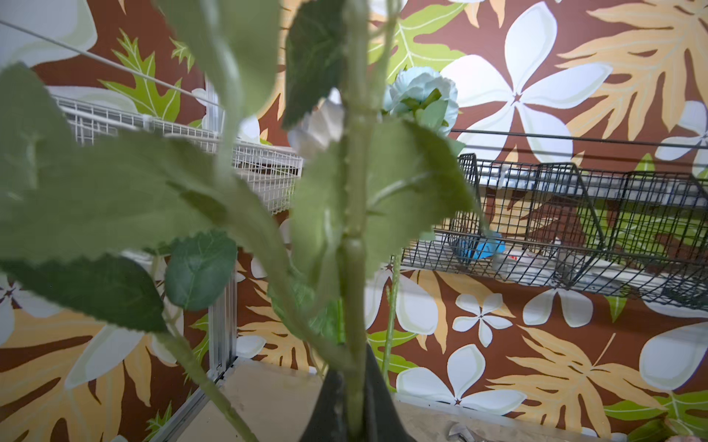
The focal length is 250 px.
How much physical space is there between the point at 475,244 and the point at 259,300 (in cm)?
41.4

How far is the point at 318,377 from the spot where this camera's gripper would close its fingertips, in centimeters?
46.0

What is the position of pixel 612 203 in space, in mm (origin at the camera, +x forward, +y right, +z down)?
(365, 385, -21)

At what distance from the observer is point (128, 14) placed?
0.925 feet

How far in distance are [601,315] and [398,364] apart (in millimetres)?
345

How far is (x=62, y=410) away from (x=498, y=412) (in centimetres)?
63.1

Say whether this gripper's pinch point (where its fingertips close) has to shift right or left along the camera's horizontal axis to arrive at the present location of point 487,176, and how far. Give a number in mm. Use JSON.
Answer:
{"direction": "right", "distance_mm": 199}

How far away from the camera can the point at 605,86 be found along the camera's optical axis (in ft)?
1.125

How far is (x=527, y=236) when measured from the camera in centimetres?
39.5

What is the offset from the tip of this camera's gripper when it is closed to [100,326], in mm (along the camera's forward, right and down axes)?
(199, -301, 70)

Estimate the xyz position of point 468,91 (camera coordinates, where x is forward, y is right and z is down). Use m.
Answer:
(0.374, 0.176, -0.180)

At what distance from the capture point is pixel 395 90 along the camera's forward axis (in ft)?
0.884

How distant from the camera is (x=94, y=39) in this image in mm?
253

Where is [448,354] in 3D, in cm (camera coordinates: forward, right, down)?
(45.7, 17.8, 23.6)

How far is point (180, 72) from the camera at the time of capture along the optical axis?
35.6 centimetres

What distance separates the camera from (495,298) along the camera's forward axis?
1.397ft

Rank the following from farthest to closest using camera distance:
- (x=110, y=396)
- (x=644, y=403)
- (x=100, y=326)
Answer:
(x=644, y=403) > (x=110, y=396) > (x=100, y=326)

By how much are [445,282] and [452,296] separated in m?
0.027

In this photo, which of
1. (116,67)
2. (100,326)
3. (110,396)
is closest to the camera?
(116,67)

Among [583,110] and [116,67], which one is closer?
[116,67]

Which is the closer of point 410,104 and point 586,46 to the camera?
point 410,104

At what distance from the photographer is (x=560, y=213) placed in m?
0.381

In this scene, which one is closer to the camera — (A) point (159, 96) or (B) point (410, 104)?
(B) point (410, 104)

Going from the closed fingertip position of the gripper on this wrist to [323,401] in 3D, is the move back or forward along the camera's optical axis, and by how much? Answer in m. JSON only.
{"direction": "back", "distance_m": 0.029}

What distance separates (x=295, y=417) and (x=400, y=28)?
59.2 centimetres

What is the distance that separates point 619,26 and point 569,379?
0.510 metres

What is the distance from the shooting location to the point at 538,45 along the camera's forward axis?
1.141 feet
